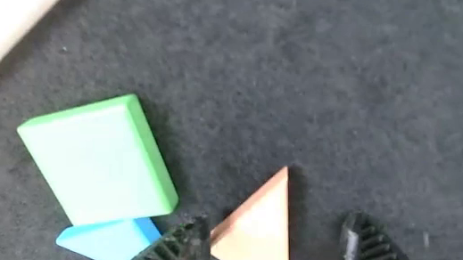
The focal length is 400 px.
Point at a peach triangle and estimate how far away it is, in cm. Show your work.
Pixel: (260, 234)
Endpoints: (210, 238), (288, 237)
Size in pixels = √((288 − 210)² + (238 − 237)²) = 78 px
True size ≈ 2.5 cm
Depth = focal length × true size ÷ size in pixels = 400 × 2.5 ÷ 78 = 12.8 cm
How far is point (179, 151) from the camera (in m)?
0.117
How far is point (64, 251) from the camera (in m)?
0.149
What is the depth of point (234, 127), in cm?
11.0
